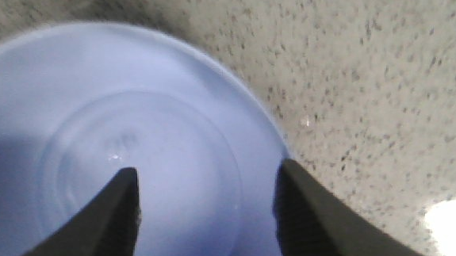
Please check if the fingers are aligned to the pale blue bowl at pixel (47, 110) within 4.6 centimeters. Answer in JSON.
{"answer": false}
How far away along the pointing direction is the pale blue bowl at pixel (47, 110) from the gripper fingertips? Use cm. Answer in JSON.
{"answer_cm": 7.5}
